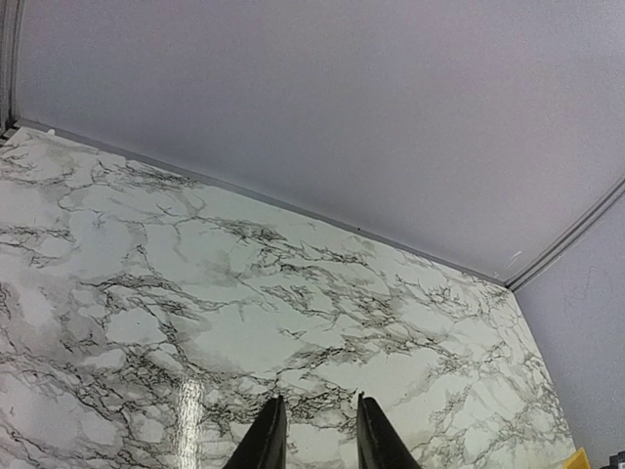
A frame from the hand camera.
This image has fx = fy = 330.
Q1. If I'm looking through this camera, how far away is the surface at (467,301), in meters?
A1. 0.616 m.

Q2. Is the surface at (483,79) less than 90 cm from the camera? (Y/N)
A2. Y.

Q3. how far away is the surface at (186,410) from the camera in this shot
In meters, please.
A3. 0.246 m.

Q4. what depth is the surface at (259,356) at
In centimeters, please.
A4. 32.3 cm.

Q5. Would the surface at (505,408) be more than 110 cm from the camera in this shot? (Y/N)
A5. N.

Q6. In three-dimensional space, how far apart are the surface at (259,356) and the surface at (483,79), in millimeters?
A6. 481 mm.

